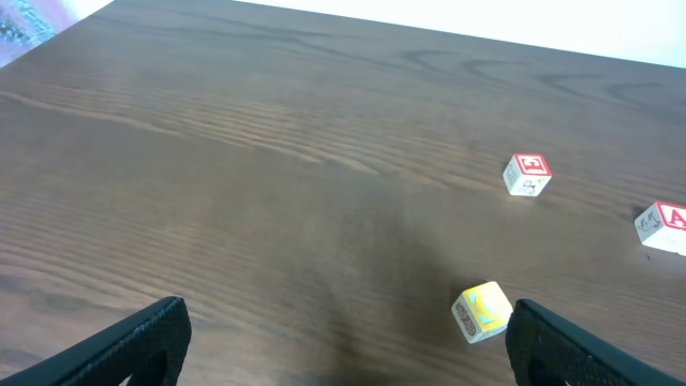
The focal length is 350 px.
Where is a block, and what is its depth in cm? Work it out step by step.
Position in the image: (482, 307)
Endpoints: (458, 323), (506, 299)
Span in pixels = √((506 - 458)² + (323 - 299)²) = 54 px
Physical span ≈ 4.0 cm
Depth = focal length · physical span / span in pixels = 350 · 4.0 / 54 = 25.9 cm
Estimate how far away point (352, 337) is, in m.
0.258
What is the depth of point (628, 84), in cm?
49.7
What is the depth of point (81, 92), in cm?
42.6
